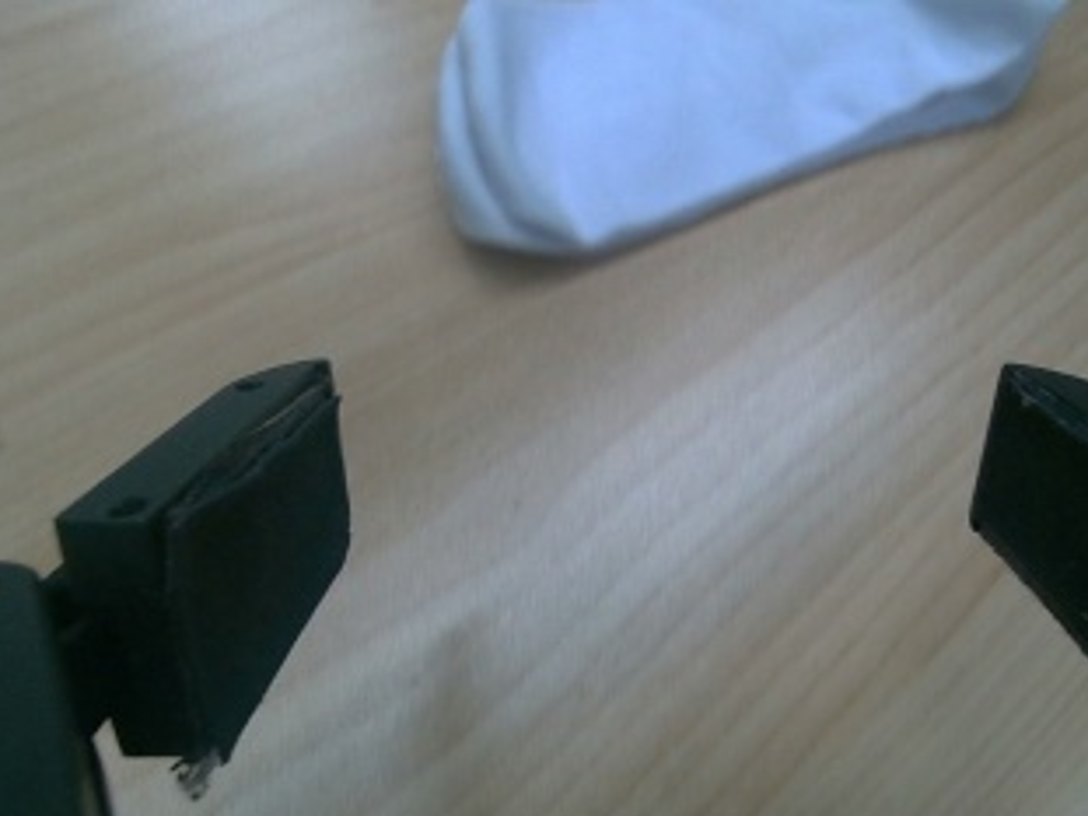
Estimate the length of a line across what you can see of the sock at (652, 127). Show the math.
True size ≈ 14.5 cm
Endpoints: (439, 127), (953, 127)
Apparent size = 953 − 439 = 514 px
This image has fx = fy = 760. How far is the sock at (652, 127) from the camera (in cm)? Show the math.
Distance = focal length × true size ÷ apparent size = 760 × 14.5 ÷ 514 = 21.4 cm
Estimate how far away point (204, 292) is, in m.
0.18
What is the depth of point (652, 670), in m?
0.15
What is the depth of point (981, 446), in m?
0.17
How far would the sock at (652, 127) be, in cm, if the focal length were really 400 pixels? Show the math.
Distance = focal length × true size ÷ apparent size = 400 × 14.5 ÷ 514 = 11.3 cm
